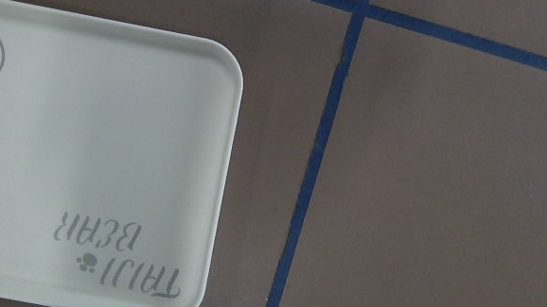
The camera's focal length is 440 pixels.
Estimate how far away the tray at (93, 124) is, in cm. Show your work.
Real span ≈ 22.6 cm
Edges: (48, 305), (100, 19)
Apparent span = √((100 - 48)² + (305 - 19)²) = 291 px
Distance from the camera = focal length × real span / apparent span = 440 × 22.6 / 291 = 34.2 cm
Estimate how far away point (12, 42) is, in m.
0.331
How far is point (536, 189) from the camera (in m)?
0.353
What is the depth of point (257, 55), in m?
0.338
